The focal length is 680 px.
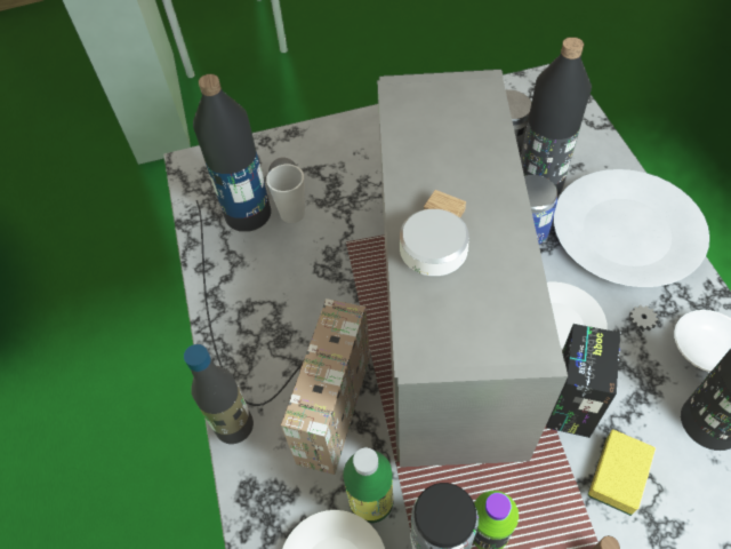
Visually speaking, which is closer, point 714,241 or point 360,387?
point 360,387

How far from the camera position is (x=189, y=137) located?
8.036 feet

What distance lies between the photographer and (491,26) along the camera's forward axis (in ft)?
8.98

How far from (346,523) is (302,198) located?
1.837 feet

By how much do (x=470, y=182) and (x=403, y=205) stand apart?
0.10 metres

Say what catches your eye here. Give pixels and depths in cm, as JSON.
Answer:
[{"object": "bottle", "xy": [369, 485], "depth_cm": 84.0}, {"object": "jar", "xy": [443, 518], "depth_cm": 79.9}]

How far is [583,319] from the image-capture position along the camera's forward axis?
110.5 cm

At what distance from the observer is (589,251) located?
118.1 centimetres

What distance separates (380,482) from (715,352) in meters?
0.59

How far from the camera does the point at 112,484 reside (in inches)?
69.00

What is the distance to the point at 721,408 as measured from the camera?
90.0 centimetres

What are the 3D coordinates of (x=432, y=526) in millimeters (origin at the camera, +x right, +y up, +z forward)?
(78, -295, 795)

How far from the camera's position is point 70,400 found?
6.207 ft

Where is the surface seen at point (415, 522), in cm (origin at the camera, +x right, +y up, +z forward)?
(5.9, -29.4, 80.7)

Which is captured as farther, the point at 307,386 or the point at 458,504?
the point at 307,386

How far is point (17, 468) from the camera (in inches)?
70.43

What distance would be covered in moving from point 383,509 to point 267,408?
0.816 ft

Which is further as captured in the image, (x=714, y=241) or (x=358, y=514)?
(x=714, y=241)
